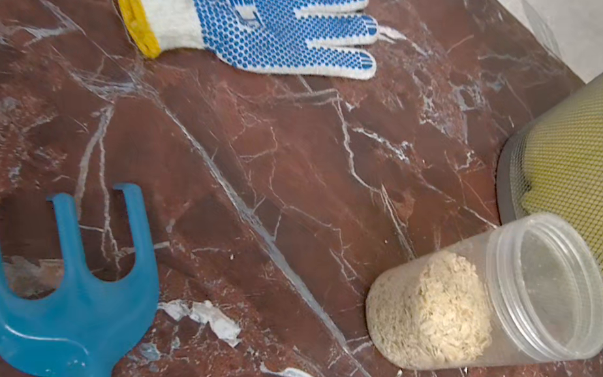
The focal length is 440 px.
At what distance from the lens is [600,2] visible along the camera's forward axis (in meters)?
0.509

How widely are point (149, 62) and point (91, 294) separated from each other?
14.6cm

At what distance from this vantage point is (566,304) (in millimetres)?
215

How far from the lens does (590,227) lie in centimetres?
32.3

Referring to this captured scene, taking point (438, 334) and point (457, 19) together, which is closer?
point (438, 334)

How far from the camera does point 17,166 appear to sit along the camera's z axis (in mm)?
232

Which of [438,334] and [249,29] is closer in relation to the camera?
[438,334]

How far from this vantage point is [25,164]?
23.4 cm

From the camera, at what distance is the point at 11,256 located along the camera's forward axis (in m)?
0.217

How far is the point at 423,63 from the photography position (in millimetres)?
413

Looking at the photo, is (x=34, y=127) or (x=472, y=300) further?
(x=34, y=127)

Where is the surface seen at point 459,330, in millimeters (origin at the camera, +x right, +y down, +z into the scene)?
(81, 67, 221)

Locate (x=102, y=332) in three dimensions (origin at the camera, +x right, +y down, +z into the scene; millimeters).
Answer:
(-90, 61, 204)

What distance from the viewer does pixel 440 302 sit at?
0.756 ft

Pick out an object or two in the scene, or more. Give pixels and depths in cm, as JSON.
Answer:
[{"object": "blue hand rake", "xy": [71, 299], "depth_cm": 20.2}]

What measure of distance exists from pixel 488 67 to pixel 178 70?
33.0 cm

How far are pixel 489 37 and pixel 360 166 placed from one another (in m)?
0.262

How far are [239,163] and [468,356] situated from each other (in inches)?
6.80
